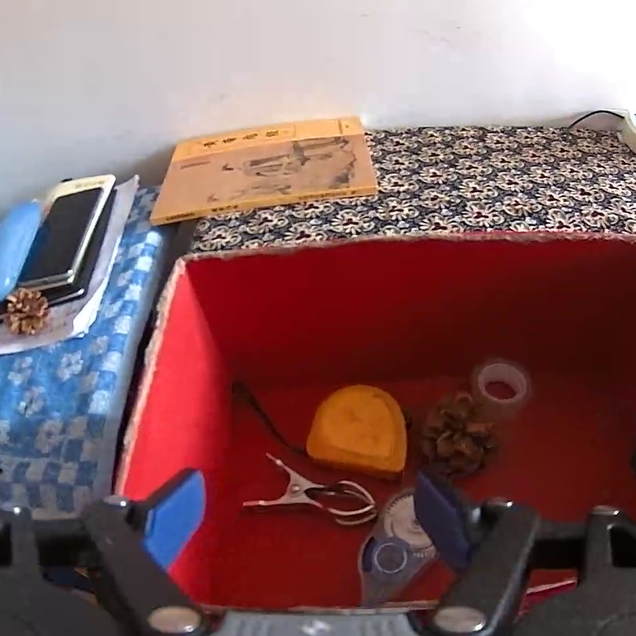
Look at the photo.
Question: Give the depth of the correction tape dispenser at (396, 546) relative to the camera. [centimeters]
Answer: 26.3 centimeters

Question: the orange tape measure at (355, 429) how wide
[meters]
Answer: 0.060 meters

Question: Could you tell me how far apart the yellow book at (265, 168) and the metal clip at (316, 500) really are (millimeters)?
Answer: 401 millimeters

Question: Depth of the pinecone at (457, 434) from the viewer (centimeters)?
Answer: 27.5 centimeters

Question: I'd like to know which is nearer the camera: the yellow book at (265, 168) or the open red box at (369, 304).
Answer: the open red box

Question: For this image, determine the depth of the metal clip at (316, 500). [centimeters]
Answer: 28.9 centimeters

